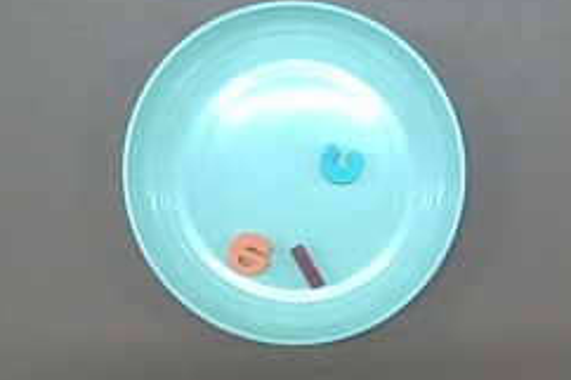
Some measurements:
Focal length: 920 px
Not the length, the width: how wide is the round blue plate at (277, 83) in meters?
0.196
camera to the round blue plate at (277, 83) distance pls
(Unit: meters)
0.538
